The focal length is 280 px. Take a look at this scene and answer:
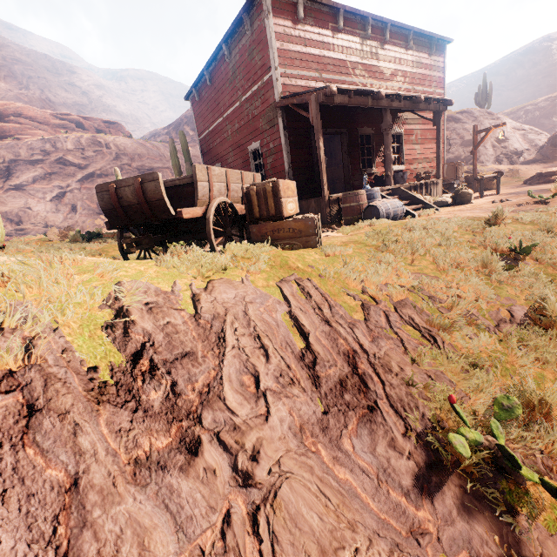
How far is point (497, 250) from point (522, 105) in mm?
73944

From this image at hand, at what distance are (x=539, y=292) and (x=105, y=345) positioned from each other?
457cm

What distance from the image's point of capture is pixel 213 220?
4.61 meters

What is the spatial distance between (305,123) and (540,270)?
8.22 metres

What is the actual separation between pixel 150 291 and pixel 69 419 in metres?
1.05

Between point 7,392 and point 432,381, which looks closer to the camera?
point 7,392

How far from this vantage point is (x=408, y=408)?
221cm

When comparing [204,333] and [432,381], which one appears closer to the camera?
[204,333]

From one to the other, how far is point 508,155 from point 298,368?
119ft

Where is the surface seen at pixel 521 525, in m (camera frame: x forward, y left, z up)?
(1.72, -1.50, -1.52)

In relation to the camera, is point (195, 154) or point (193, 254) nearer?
point (193, 254)

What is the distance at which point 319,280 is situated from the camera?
315 centimetres

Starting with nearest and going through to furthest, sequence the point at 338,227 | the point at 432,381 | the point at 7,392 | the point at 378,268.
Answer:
1. the point at 7,392
2. the point at 432,381
3. the point at 378,268
4. the point at 338,227

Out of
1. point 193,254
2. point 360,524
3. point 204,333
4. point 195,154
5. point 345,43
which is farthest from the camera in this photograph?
point 195,154

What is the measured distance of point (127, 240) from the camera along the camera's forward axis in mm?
3768

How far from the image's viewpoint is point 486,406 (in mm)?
2213

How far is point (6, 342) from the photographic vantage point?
4.66 ft

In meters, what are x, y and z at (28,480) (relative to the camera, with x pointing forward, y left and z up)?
(1.13, 1.02, -0.82)

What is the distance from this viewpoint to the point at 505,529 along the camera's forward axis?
1701 mm

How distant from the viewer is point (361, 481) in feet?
5.79

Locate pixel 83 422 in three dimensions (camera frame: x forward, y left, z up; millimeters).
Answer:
(1352, 944, -699)

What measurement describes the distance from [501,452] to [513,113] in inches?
2973

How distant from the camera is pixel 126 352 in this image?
1666 millimetres
